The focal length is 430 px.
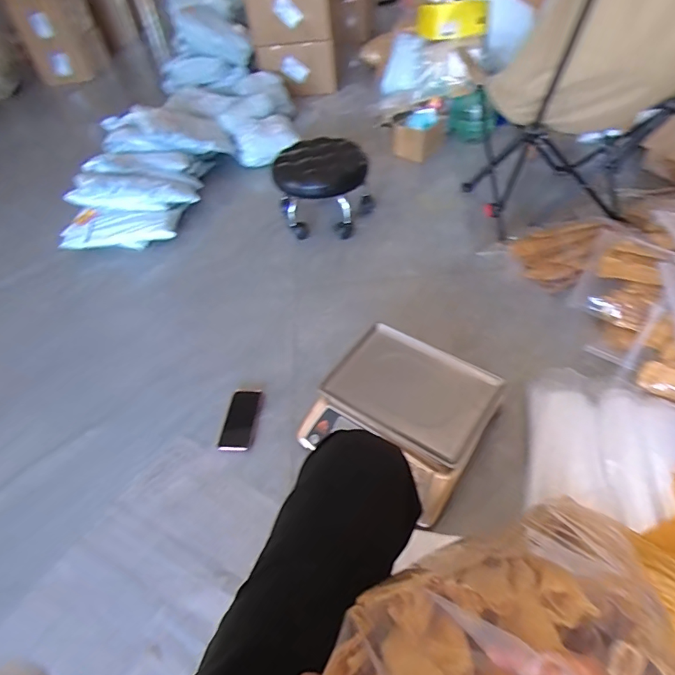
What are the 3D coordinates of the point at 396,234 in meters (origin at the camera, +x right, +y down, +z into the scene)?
(0.196, -0.343, 1.434)

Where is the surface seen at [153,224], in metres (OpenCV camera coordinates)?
(-0.605, -0.370, 1.416)

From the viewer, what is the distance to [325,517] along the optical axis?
0.452m

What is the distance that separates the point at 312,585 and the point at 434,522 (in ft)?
1.373

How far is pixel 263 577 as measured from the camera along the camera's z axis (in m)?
0.434

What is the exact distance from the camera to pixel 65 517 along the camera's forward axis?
2.924ft

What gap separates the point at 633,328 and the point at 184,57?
2042mm

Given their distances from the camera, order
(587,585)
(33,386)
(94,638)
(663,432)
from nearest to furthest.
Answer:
(587,585) < (94,638) < (663,432) < (33,386)

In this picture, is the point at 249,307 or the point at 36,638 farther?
the point at 249,307

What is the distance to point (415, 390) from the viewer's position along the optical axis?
889mm

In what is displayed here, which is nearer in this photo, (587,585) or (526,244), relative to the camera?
(587,585)

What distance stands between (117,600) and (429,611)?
0.703 m

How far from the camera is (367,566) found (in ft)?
1.498

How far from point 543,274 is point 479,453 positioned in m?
0.556

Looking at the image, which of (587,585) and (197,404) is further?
(197,404)

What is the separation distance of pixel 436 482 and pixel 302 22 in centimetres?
200.6

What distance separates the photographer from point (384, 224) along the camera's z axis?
1461 millimetres

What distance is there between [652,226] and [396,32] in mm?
1569

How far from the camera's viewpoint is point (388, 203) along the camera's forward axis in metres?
1.526

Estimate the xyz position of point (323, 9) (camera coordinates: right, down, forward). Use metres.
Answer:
(-0.061, -1.390, 1.827)

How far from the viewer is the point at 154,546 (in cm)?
83.9

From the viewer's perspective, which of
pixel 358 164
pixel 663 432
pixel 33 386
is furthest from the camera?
pixel 358 164

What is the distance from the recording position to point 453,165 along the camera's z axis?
64.03 inches
